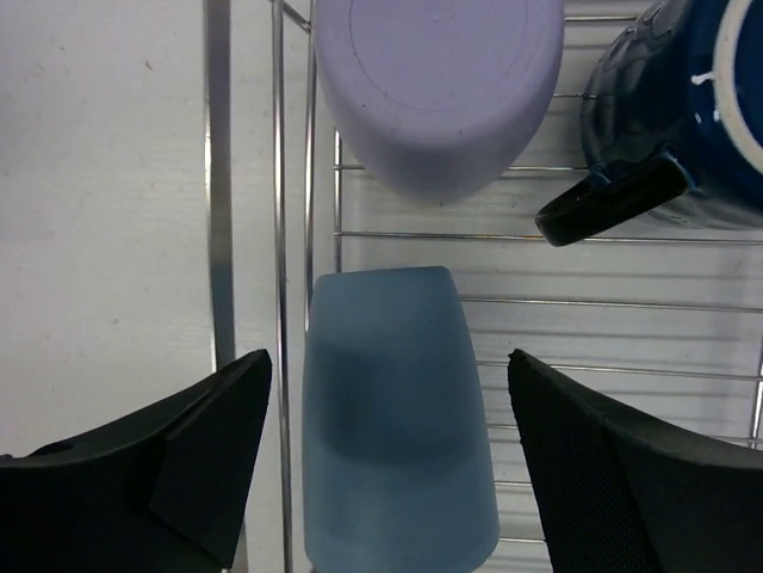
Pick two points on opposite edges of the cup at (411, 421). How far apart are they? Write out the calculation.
Actual span ~ 6.4 cm
Endpoints: (303, 424), (485, 419)
Span in the image = sqrt((485 - 303)**2 + (424 - 419)**2) = 182 px
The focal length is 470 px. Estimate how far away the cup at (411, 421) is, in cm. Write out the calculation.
Distance = focal length * actual span / span in the image = 470 * 6.4 / 182 = 16.5 cm
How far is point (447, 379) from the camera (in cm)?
15.8
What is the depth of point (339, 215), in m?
0.24
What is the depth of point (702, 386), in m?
0.24
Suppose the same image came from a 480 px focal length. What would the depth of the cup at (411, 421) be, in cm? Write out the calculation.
Distance = focal length * actual span / span in the image = 480 * 6.4 / 182 = 16.9 cm
